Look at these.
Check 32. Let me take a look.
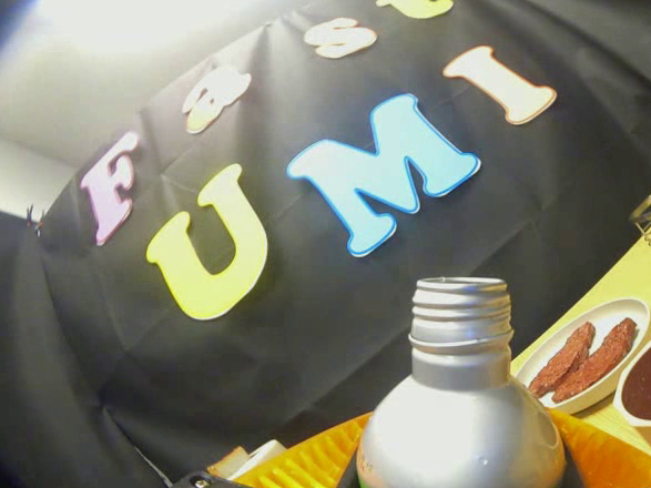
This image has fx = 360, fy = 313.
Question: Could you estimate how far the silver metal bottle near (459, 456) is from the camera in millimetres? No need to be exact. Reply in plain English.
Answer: The image puts the silver metal bottle near (459, 456) at a depth of 72 mm.

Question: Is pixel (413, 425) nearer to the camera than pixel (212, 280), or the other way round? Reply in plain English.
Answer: Of pixel (212, 280) and pixel (413, 425), the shallower in depth is pixel (413, 425).

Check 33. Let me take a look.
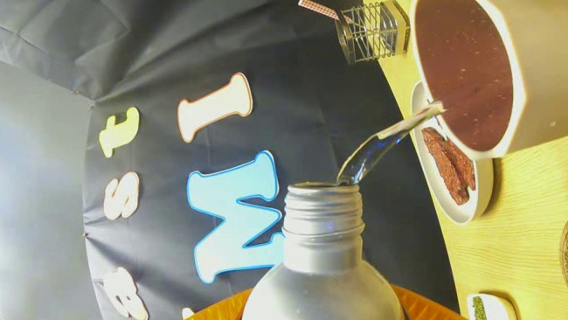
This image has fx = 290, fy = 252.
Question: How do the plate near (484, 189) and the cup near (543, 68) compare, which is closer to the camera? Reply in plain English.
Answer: Between the cup near (543, 68) and the plate near (484, 189), the nearer to the camera turns out to be the cup.

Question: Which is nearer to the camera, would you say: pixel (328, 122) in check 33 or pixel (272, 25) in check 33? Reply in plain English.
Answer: Pixel (328, 122) in check 33 and pixel (272, 25) in check 33 differ in depth, and the closer of them is pixel (328, 122) in check 33.

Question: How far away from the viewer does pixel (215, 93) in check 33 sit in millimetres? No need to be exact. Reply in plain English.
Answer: In camera coordinates, pixel (215, 93) in check 33 has a depth of 880 mm.

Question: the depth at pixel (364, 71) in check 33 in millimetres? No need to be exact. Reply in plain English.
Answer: The image puts pixel (364, 71) in check 33 at a depth of 691 mm.

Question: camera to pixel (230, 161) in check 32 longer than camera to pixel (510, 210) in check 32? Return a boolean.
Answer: true

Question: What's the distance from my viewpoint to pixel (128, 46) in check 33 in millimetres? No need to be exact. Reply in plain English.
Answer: Measured from the camera, pixel (128, 46) in check 33 is 929 mm away.

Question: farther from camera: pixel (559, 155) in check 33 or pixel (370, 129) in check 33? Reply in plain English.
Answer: Measured from the camera, the farther of pixel (559, 155) in check 33 and pixel (370, 129) in check 33 is pixel (370, 129) in check 33.

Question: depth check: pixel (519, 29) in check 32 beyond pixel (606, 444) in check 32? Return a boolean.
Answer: true

